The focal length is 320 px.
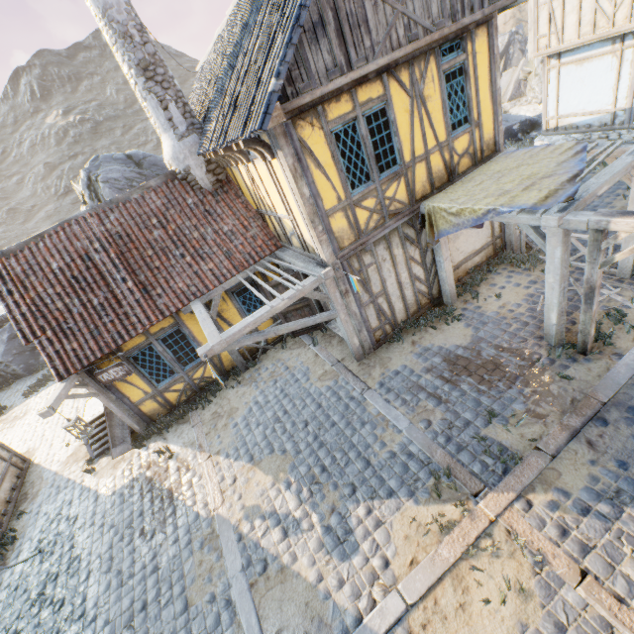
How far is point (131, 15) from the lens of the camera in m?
7.71

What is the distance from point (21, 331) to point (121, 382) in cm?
256

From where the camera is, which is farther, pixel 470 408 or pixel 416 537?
pixel 470 408

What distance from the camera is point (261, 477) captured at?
6.96m

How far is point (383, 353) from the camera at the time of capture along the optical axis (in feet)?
28.0

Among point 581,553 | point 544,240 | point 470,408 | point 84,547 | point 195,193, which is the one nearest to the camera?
point 581,553

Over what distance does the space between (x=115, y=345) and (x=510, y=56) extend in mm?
51909

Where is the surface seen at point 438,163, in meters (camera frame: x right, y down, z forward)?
(2.89, -3.64, 7.54)

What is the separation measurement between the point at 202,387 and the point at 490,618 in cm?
851

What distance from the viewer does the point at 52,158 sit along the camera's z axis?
205 feet

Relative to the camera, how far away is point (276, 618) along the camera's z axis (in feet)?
16.1

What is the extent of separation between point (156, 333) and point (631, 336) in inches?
433

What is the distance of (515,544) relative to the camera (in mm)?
4555

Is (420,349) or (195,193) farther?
(195,193)

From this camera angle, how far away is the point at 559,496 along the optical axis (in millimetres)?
4789

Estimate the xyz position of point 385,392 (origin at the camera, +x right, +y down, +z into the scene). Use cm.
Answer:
(163, 179, 749)

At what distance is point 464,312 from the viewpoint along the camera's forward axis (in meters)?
8.59

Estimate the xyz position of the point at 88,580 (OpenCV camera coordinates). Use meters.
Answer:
(-4.76, 5.48, 6.61)

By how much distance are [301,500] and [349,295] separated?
177 inches

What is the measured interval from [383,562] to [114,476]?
7603mm

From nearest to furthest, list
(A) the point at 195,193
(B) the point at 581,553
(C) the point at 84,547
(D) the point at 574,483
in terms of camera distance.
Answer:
(B) the point at 581,553 → (D) the point at 574,483 → (C) the point at 84,547 → (A) the point at 195,193

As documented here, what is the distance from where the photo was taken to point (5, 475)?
31.8 feet

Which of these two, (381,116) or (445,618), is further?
(381,116)
